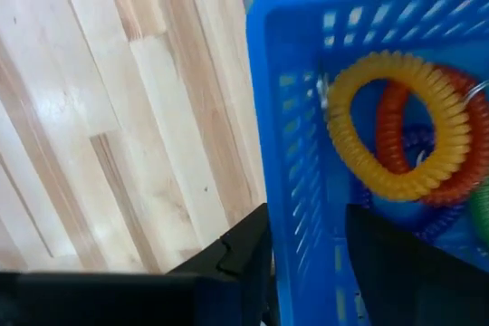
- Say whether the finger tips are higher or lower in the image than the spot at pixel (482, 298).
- Higher.
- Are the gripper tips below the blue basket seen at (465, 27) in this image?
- Yes.
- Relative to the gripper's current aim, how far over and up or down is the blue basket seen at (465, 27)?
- Right 0.061 m and up 0.066 m.
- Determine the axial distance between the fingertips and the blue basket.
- 0.030 m.
